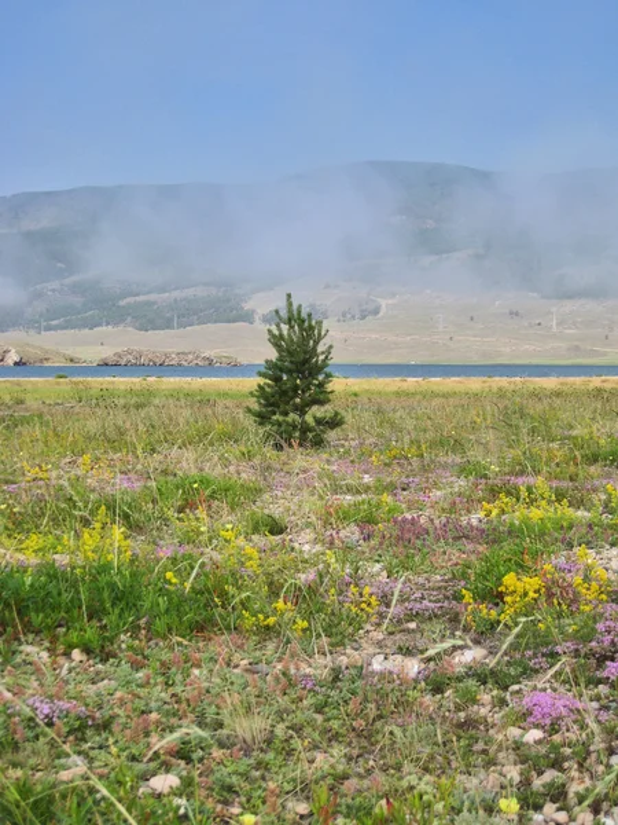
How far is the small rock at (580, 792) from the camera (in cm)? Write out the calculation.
Endpoints: (589, 779), (569, 805)
Real size ≈ 18.9 cm
Size in the image = √((589 − 569)² + (805 − 779)²) = 33 px
Focal length ≈ 700 px
Distance = focal length × real size ÷ size in the image = 700 × 18.9 ÷ 33 = 400.9 cm
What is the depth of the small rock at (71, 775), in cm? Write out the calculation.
Endpoints: (57, 779), (86, 769)
Real size ≈ 18.0 cm
Size in the image = √((86 − 57)² + (779 − 769)²) = 31 px
Distance = focal length × real size ÷ size in the image = 700 × 18.0 ÷ 31 = 406.5 cm
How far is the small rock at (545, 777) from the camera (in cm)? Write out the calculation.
Endpoints: (534, 788), (557, 771)
Real size ≈ 17.6 cm
Size in the image = √((557 − 534)² + (788 − 771)²) = 29 px
Distance = focal length × real size ÷ size in the image = 700 × 17.6 ÷ 29 = 424.8 cm
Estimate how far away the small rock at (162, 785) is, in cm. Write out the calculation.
Endpoints: (147, 785), (180, 781)
Real size ≈ 19.7 cm
Size in the image = √((180 − 147)² + (785 − 781)²) = 33 px
Distance = focal length × real size ÷ size in the image = 700 × 19.7 ÷ 33 = 417.9 cm
